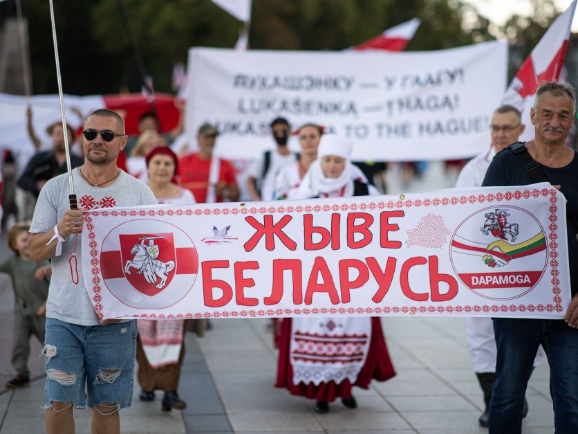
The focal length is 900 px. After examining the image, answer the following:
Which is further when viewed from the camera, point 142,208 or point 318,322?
point 318,322

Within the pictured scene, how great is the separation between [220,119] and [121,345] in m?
5.63

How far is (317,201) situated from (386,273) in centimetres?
49

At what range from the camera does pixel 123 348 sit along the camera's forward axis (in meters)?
4.34

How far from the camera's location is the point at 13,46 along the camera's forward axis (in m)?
23.3

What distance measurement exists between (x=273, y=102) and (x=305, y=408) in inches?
174

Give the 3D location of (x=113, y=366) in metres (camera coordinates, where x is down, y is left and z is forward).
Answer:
(0.71, 0.83, 4.28)

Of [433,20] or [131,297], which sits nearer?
[131,297]

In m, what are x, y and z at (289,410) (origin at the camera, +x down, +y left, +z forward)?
(1.29, 0.00, 6.04)

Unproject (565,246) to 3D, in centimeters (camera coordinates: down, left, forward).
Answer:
(14, -127, 413)

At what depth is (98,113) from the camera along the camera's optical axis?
4.27 m

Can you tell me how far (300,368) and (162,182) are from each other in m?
1.63

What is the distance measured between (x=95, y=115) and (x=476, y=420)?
10.0ft

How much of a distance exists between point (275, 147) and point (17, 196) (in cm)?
903

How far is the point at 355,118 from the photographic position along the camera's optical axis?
9588mm

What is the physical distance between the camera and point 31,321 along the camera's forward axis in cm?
659

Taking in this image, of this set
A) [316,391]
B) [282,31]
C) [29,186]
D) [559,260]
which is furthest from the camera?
[282,31]

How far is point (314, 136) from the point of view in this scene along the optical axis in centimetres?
718

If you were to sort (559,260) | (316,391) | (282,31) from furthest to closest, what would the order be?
(282,31)
(316,391)
(559,260)

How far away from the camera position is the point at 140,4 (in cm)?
3746

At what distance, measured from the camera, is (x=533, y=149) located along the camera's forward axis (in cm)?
424

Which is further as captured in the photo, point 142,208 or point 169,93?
point 169,93

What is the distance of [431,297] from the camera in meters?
4.38
